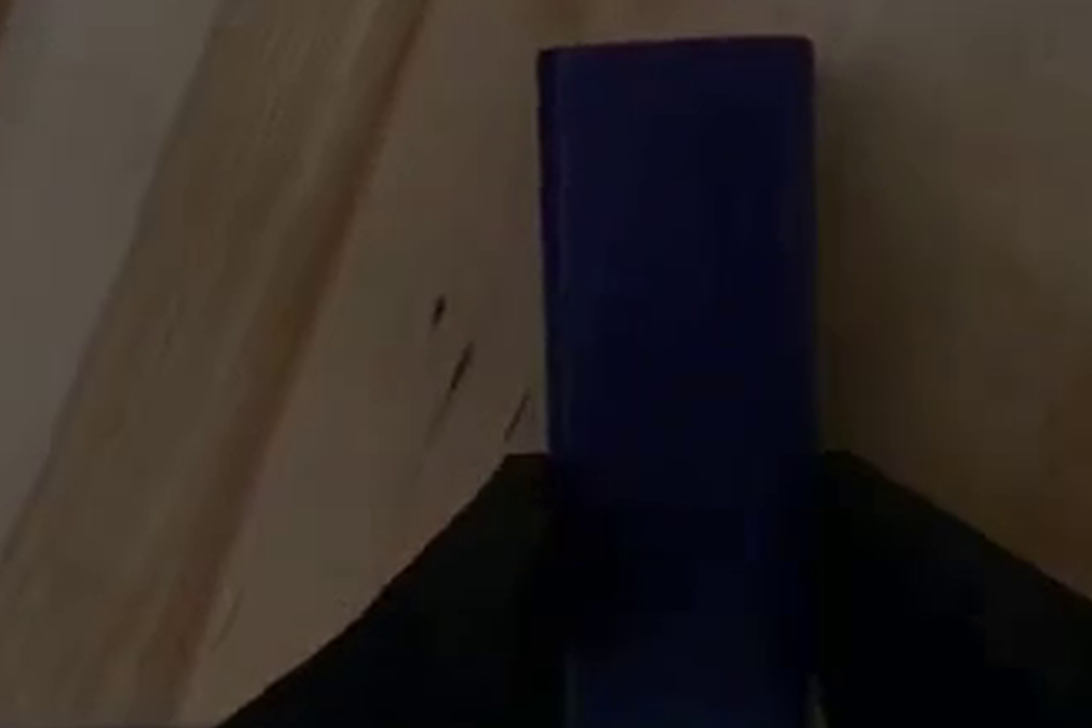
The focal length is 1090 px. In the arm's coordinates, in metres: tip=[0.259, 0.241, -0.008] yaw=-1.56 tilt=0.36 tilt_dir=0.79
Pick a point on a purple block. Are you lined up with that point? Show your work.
Purple block: at (676, 379)
Where the gripper would land: (691, 506)
Error right in the image ≈ 0.001 m
Error up in the image ≈ 0.015 m
Image right, in the arm's axes = (cos(yaw), sin(yaw)) = (cos(-1.56), sin(-1.56)) = (0.011, -1.000)
Image up, in the arm's axes = (-sin(yaw), cos(yaw)) = (1.000, 0.011)
Move = error right × image right + error up × image up = 0.001 × (0.011, -1.000) + 0.015 × (1.000, 0.011) = (0.015, -0.001) m
Target = tip + move = (0.259, 0.241) + (0.015, -0.001) = (0.274, 0.240) m
Distance to move = √(0.015² + (-0.001)²) = 0.015 m
Lined up (within 0.02 m)? 0.015 < 0.02, so yes
